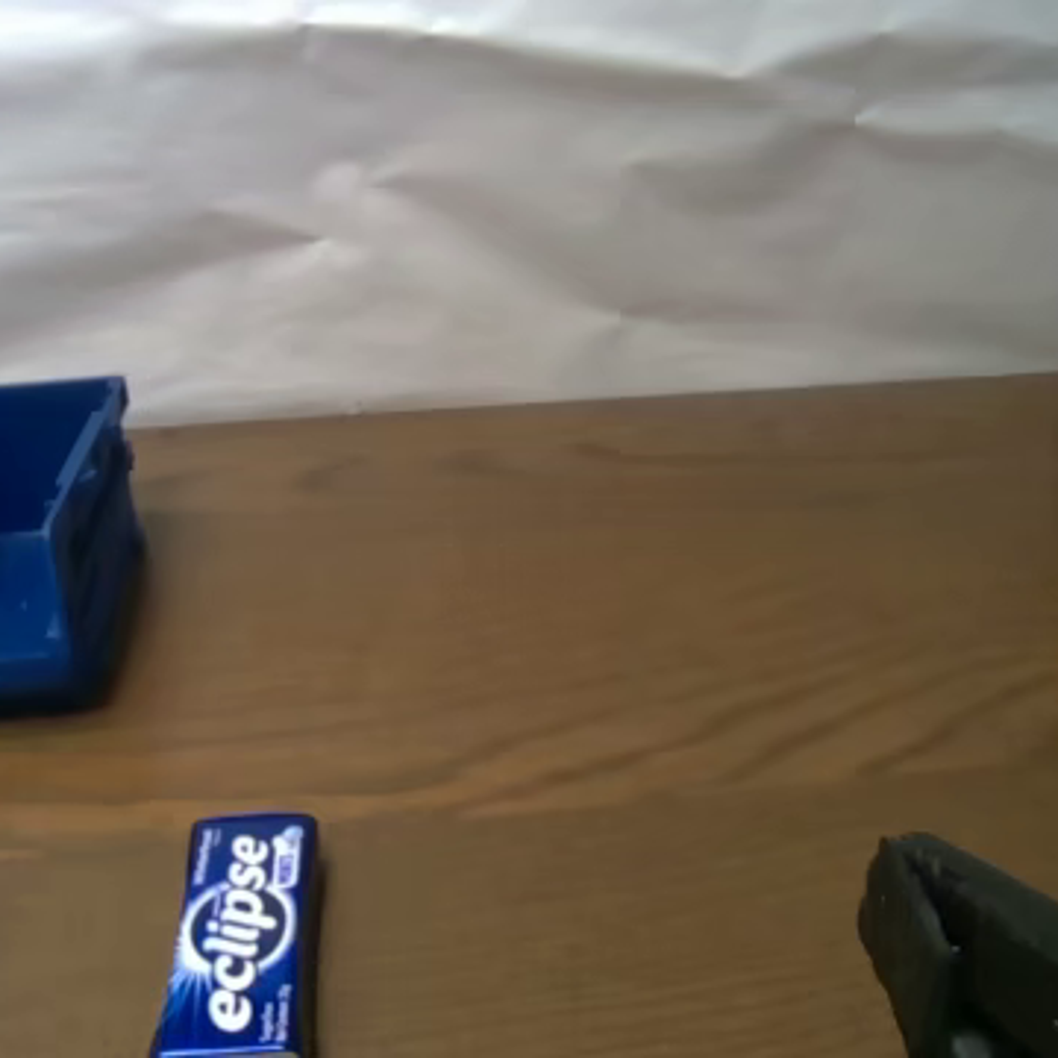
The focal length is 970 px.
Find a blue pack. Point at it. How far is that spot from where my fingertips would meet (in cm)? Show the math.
Where the fingertips would meet: at (429, 834), depth ≈ 9.9 cm
Blue pack: at (239, 1000), depth ≈ 24.7 cm
Forward = object depth - fingertip depth = 24.7 - 9.9 = 14.8 cm
Right of the fingertips ≈ -4.8 cm
Down from the fingertips ≈ 8.9 cm
Distance = √(forward² + right² + down²) = √(14.8² + (-4.8)² + 8.9²) = 17.9 cm
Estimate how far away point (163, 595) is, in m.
0.447
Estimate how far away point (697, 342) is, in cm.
60.3
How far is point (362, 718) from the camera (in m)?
0.369
